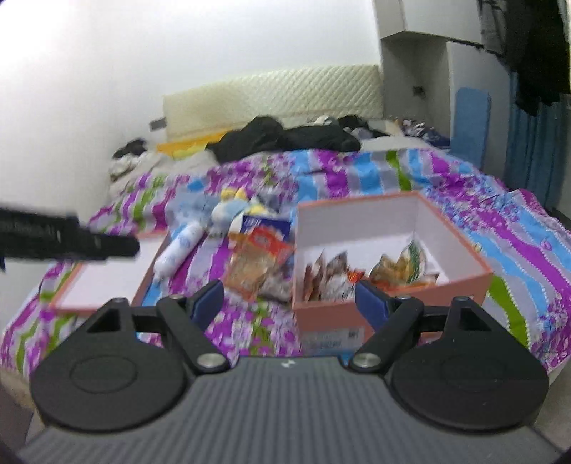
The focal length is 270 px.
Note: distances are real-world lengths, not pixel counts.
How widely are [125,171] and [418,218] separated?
2.022 metres

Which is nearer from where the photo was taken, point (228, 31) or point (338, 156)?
point (338, 156)

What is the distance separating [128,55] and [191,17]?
0.666m

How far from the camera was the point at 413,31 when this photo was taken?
131.4 cm

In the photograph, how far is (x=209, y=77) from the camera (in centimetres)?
189.3

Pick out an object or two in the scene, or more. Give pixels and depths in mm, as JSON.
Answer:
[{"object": "pink box lid", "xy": [104, 278], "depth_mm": 619}]

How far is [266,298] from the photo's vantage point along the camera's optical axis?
1.687 feet

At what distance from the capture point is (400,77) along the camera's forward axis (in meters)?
1.874

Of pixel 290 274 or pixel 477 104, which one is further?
pixel 477 104

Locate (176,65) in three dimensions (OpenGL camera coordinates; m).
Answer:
(-0.964, 1.315, -1.822)

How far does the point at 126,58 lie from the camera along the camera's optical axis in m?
1.716

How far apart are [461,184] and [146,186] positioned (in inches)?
49.38

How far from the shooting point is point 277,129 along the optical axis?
125.1cm

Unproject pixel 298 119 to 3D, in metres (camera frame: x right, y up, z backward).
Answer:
(0.066, 0.805, -2.001)

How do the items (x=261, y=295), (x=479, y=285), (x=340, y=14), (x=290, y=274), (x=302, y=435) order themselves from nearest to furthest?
(x=302, y=435) < (x=479, y=285) < (x=261, y=295) < (x=290, y=274) < (x=340, y=14)

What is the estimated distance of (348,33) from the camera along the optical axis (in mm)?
1751

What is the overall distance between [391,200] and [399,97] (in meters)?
1.802

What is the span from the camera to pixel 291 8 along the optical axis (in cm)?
164.5
